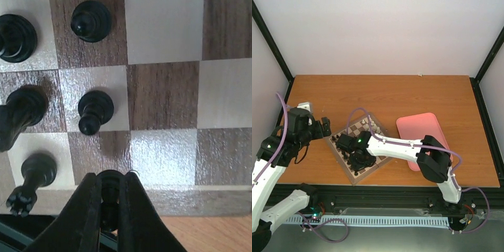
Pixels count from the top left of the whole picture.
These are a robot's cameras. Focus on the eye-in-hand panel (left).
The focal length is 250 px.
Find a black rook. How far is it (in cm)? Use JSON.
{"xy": [34, 174], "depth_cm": 11.5}
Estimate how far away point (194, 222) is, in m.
0.161
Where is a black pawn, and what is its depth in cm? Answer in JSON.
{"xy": [109, 181], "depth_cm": 10.0}
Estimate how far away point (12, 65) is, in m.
0.110
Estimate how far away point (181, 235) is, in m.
0.165
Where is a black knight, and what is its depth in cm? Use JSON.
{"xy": [17, 113], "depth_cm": 9.8}
